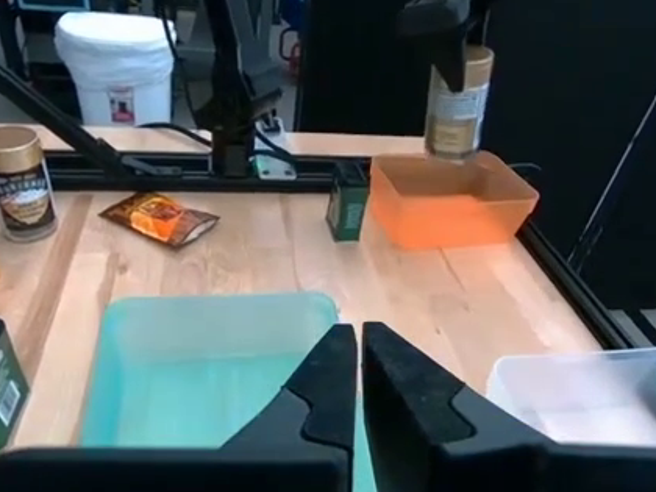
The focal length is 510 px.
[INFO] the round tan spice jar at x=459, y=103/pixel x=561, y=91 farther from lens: pixel x=561, y=91
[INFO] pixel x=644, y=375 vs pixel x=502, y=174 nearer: pixel x=644, y=375
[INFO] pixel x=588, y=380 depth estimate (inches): 17.1
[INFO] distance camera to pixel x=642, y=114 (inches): 54.4
